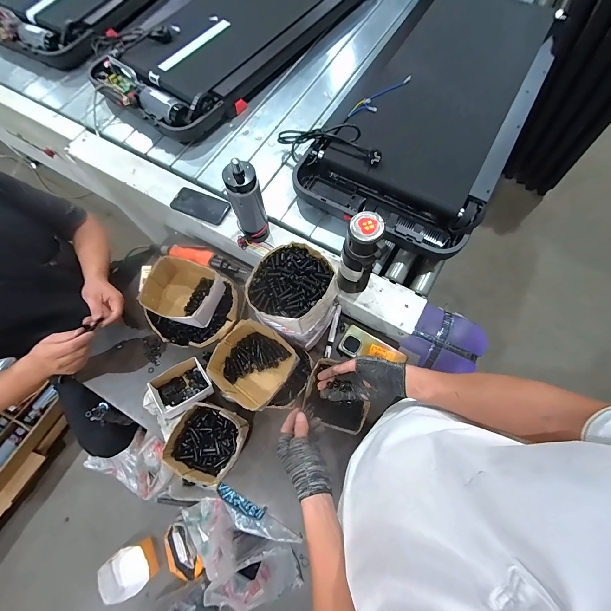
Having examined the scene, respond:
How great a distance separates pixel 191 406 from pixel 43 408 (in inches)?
38.18

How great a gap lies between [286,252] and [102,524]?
1.49m

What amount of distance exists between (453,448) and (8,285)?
1.03m

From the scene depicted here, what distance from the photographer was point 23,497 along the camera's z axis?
3.885ft

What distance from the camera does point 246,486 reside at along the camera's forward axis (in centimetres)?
63.9

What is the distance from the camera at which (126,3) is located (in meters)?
1.11

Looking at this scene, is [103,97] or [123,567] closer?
[103,97]

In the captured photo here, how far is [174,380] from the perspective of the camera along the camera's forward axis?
707 mm

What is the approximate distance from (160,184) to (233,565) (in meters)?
1.32

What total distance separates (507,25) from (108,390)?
1659 mm

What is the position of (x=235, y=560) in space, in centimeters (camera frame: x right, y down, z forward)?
(-25.7, 92.9, 104.1)

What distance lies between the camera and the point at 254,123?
35.84 inches

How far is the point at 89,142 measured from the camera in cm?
91.8

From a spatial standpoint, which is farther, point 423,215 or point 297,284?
point 423,215

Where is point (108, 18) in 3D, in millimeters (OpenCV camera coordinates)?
(-719, -1048, 1044)

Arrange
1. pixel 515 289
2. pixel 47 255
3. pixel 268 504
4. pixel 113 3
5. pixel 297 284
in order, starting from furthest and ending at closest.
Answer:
1. pixel 515 289
2. pixel 113 3
3. pixel 47 255
4. pixel 268 504
5. pixel 297 284

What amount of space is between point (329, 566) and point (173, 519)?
3.482ft

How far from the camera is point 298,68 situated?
97.0cm

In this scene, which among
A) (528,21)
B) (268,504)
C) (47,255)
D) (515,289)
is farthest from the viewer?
(515,289)

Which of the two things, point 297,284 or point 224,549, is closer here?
point 297,284

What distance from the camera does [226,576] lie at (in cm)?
101.1

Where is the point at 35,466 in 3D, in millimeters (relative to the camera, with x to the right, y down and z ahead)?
(-1118, 667, 1184)

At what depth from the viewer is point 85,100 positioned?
954 millimetres
